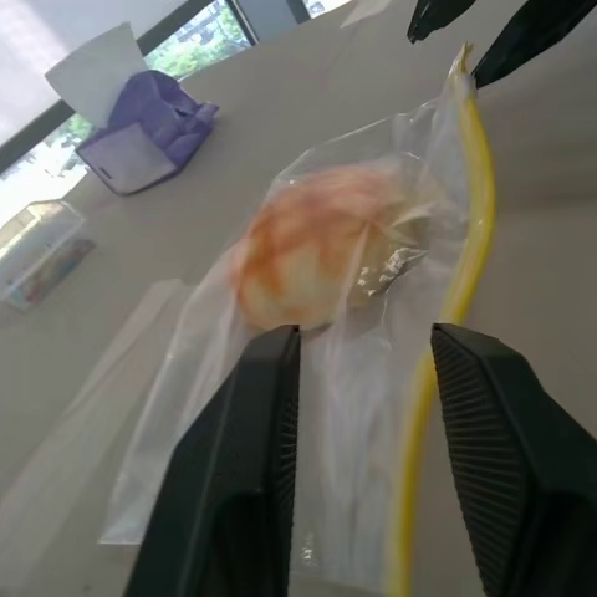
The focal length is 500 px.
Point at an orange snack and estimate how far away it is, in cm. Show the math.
Pixel: (312, 258)
Opposite edges: (234, 288), (405, 208)
Apparent span = √((405 − 234)² + (288 − 208)²) = 189 px
Actual span ≈ 8.6 cm
Distance from the camera = focal length × actual span ÷ apparent span = 500 × 8.6 ÷ 189 = 22.8 cm
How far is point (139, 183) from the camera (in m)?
0.499
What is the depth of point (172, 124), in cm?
46.6
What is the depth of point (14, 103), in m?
0.758
